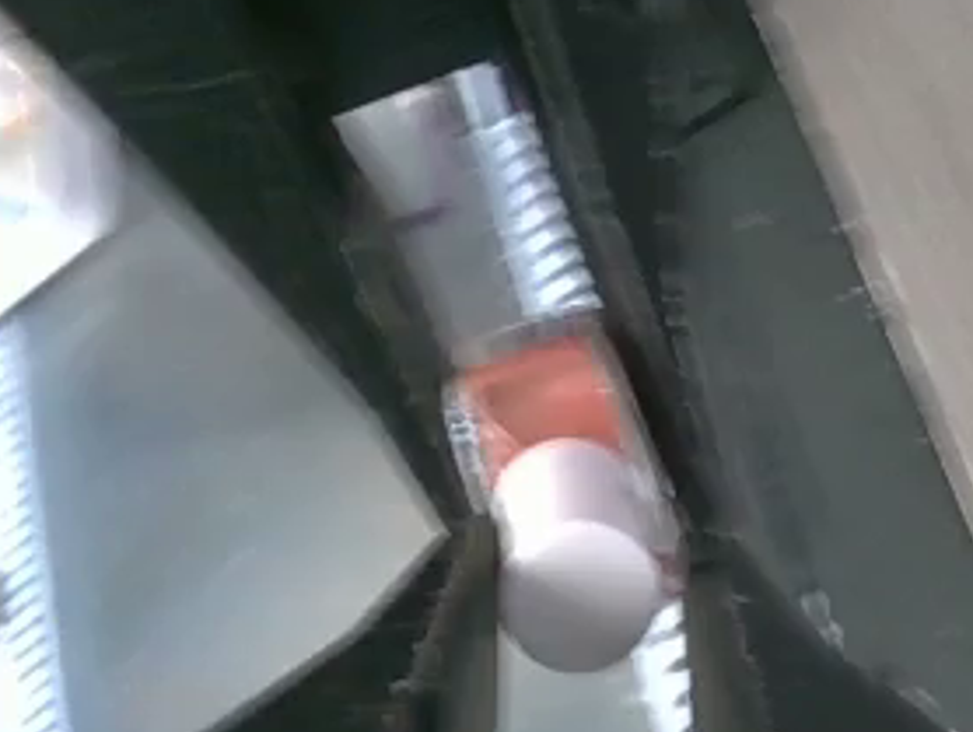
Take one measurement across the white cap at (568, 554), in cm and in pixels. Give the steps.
Real size ≈ 1.4 cm
Edges: (505, 561), (651, 547)
Size in pixels = sqrt((651 - 505)^2 + (561 - 547)^2) = 147 px
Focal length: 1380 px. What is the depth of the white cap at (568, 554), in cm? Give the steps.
Depth = focal length * real size / size in pixels = 1380 * 1.4 / 147 = 13.1 cm
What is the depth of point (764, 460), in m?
0.448
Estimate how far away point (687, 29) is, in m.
0.495
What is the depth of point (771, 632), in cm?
10.8
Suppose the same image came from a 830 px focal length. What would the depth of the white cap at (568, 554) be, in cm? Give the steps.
Depth = focal length * real size / size in pixels = 830 * 1.4 / 147 = 7.9 cm
